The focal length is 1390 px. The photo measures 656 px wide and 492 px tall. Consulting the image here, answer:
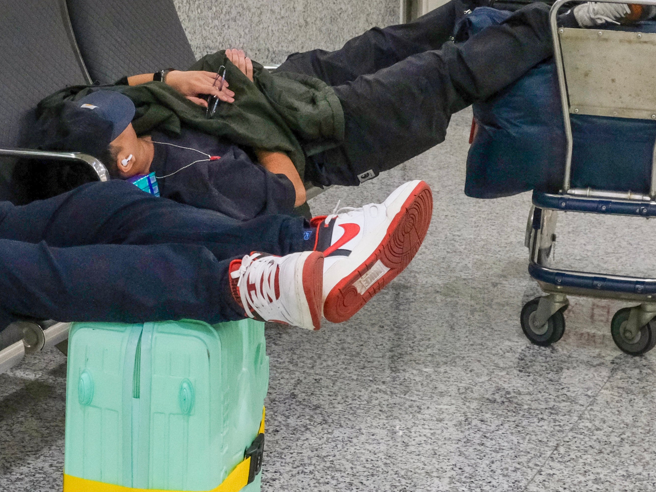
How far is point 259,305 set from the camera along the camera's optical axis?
201 centimetres

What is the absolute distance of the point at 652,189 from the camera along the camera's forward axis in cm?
309

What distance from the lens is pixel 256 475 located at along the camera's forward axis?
2.19m

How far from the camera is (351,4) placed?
5457 millimetres

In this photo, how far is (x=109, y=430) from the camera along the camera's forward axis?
2.01m

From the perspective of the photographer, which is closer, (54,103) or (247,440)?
(247,440)

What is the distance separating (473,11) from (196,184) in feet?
2.58

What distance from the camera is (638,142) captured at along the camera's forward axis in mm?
3069

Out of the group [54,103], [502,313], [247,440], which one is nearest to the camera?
[247,440]

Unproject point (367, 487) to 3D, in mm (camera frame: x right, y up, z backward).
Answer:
(72, -456, -2666)

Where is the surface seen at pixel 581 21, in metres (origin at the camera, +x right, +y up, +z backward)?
(0.55, 0.49, -3.05)

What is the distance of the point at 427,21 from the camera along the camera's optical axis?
3713 millimetres

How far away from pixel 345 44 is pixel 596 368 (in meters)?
1.12

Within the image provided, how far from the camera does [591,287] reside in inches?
126

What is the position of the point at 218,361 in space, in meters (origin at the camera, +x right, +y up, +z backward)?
(-0.16, -0.17, -2.00)

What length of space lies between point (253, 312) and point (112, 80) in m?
1.53

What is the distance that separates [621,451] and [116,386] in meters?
1.23

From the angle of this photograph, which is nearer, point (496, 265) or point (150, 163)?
point (150, 163)

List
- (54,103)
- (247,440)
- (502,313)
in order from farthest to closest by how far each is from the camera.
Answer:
1. (502,313)
2. (54,103)
3. (247,440)

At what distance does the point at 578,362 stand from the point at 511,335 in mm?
208

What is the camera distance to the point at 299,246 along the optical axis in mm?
2256

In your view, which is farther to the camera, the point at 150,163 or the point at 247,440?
the point at 150,163

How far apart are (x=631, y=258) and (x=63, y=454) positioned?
5.85 feet
